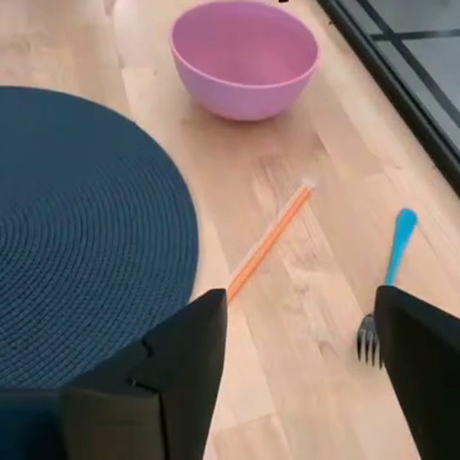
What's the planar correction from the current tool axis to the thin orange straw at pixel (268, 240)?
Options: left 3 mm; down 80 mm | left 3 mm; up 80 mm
left 3 mm; down 80 mm
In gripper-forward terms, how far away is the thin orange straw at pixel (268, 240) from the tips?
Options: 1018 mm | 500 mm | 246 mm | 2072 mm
246 mm
